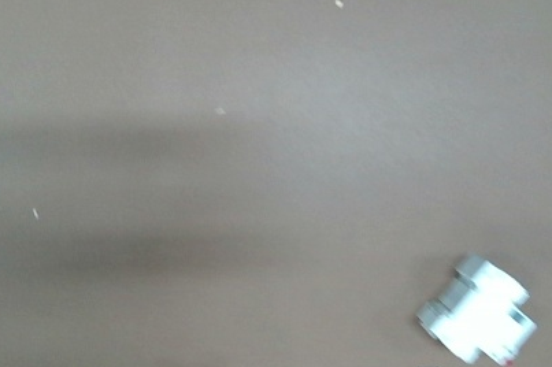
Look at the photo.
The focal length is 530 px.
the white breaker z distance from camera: 42.4 centimetres
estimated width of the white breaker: 7.2 centimetres
